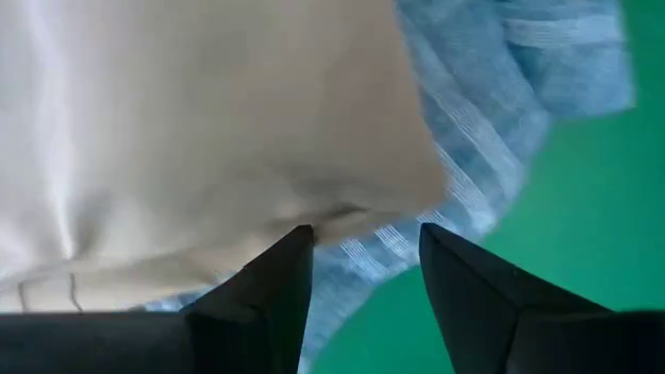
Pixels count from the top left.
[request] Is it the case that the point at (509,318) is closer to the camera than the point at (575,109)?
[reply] Yes
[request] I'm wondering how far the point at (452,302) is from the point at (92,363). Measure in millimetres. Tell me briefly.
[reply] About 72 mm, straight-line.
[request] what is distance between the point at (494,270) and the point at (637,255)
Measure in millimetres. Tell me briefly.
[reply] Just about 170 mm.
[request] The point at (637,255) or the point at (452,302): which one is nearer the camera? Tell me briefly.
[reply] the point at (452,302)
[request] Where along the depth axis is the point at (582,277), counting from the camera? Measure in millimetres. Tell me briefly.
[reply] The depth is 185 mm.
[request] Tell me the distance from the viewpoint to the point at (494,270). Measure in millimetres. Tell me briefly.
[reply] 73 mm, roughly.
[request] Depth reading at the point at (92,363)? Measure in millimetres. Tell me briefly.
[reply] The depth is 35 mm.
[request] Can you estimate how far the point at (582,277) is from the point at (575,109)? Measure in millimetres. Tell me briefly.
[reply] About 101 mm.
